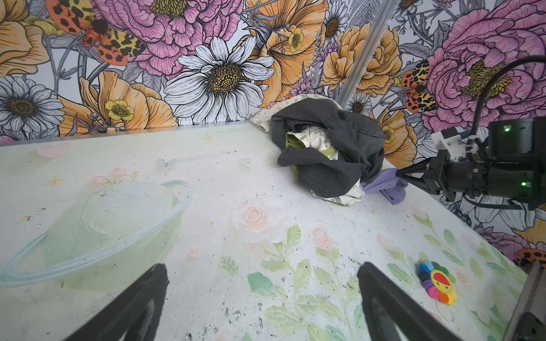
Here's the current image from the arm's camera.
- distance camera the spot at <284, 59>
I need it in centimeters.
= 63.8
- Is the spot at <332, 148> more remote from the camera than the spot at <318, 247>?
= yes
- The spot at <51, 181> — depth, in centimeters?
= 35.5
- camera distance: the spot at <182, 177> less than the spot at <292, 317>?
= no
